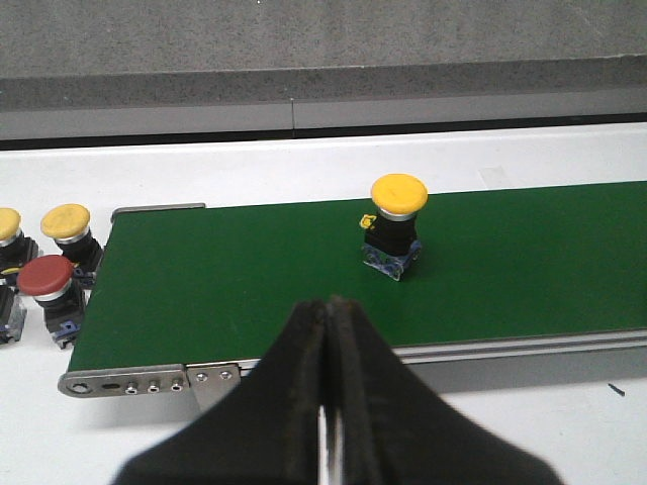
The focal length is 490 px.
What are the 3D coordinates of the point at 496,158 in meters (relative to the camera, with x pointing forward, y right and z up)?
(0.584, 0.202, 0.073)

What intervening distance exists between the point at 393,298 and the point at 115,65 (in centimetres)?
40.7

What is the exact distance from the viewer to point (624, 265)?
37.8 cm

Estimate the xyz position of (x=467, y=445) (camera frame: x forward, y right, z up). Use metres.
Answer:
(0.064, 0.018, -0.029)

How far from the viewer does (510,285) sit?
14.38 inches

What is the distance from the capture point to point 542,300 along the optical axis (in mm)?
355

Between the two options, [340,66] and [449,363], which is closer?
[449,363]

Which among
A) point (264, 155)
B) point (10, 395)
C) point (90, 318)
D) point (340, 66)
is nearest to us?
point (90, 318)

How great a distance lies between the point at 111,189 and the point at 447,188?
36.9cm

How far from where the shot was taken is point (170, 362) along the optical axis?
323 mm

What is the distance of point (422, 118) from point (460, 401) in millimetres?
357

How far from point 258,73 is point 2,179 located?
309 millimetres

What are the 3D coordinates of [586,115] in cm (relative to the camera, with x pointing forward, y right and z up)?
(63.0, 33.1, 13.2)

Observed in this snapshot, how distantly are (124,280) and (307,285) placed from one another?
136 millimetres

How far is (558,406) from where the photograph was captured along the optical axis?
1.218 feet

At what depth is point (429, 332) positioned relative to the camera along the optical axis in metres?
0.337

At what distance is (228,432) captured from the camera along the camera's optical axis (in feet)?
0.214

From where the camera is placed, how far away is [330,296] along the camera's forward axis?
359 millimetres

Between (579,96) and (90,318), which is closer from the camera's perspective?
(90,318)

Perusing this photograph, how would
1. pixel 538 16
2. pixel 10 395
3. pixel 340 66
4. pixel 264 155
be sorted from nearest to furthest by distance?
pixel 10 395 < pixel 340 66 < pixel 264 155 < pixel 538 16

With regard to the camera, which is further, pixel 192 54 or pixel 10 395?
pixel 192 54

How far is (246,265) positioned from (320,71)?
0.266 meters

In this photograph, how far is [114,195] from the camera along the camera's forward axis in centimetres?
54.0
